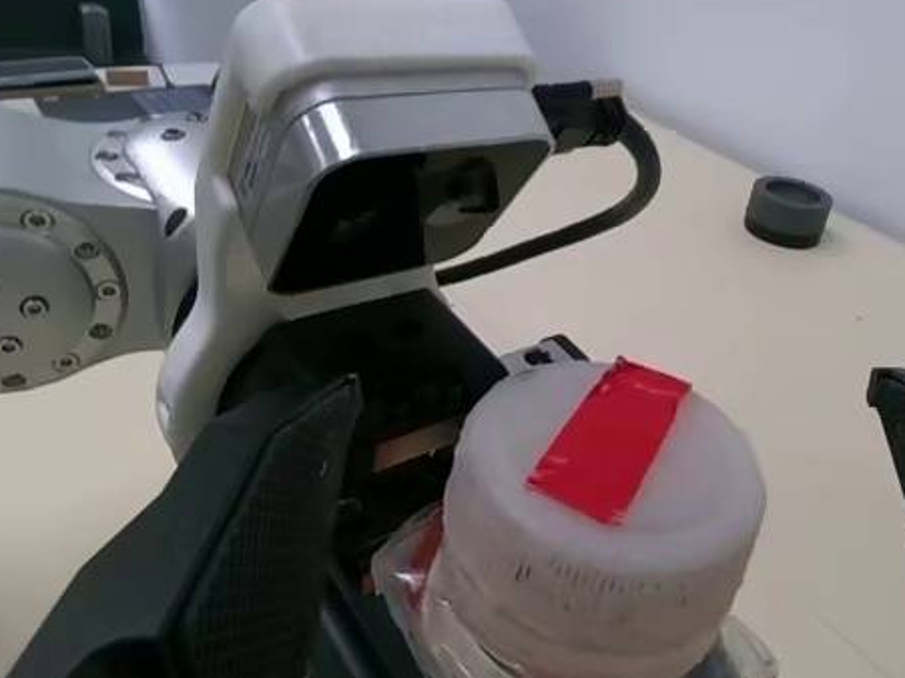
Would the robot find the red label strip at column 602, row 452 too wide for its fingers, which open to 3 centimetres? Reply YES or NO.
NO
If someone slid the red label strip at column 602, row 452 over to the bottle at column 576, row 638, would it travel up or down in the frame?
down
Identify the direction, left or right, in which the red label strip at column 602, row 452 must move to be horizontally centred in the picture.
left
